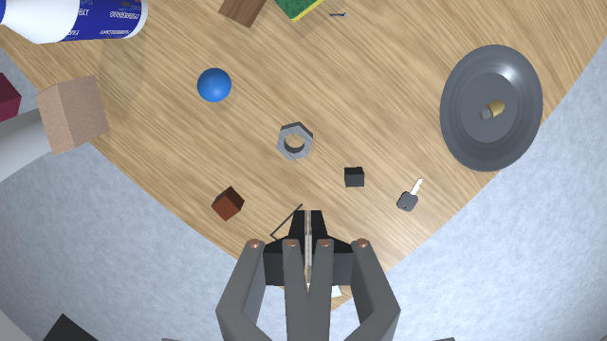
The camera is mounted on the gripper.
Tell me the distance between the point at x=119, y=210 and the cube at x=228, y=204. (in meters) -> ~1.272 m
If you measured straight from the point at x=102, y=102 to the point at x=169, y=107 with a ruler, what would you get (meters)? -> ~0.113 m
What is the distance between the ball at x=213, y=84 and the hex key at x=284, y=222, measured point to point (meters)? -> ~0.206 m
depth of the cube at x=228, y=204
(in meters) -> ~0.367 m
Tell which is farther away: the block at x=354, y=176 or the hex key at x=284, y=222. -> the hex key
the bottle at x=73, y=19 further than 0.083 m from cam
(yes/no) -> yes
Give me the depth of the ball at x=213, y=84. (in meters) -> ~0.299 m
